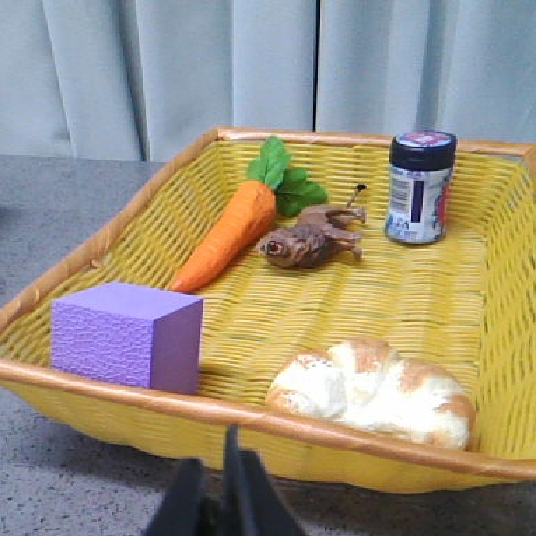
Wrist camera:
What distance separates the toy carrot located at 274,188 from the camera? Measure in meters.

Looks like 0.575 meters.

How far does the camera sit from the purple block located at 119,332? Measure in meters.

I'd estimate 0.338 meters.

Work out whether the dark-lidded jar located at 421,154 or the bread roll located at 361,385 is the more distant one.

That would be the dark-lidded jar.

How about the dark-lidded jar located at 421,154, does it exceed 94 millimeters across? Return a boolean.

false

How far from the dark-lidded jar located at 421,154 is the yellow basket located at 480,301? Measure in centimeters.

Straight line: 11.8 centimeters.

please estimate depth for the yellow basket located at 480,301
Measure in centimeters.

Approximately 47.7 centimeters.

